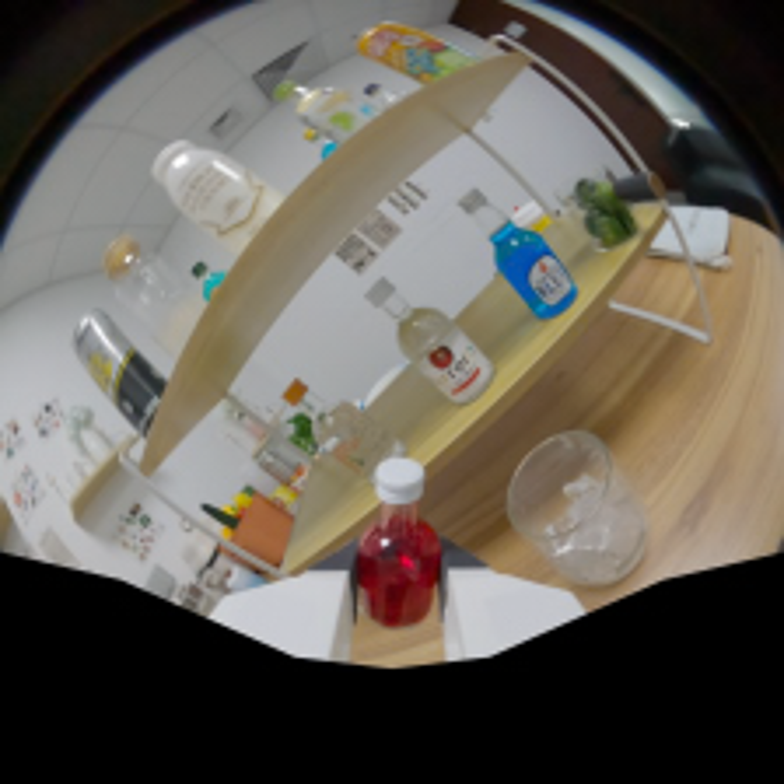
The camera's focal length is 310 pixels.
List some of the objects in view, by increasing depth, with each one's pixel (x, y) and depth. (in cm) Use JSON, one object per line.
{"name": "white milk bottle", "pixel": [218, 194], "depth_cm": 13.5}
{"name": "blue liquid bottle", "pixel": [526, 260], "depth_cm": 16.3}
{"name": "clear glass cup", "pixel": [568, 211], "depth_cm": 17.0}
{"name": "clear glass cup", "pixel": [568, 495], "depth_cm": 17.7}
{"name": "clear liquor bottle", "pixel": [432, 341], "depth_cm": 18.2}
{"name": "wooden two-tier shelf", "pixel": [267, 274], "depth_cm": 18.2}

